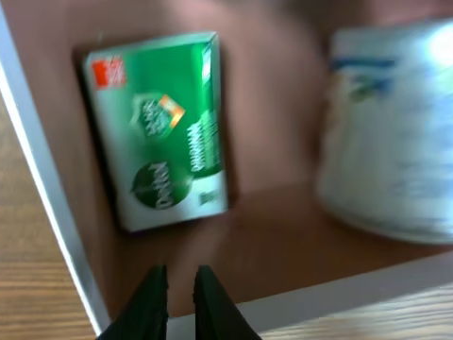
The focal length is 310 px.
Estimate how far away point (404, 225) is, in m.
0.125
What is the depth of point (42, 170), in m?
0.080
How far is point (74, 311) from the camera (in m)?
0.210
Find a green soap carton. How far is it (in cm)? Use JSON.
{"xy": [152, 78], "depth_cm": 13.0}
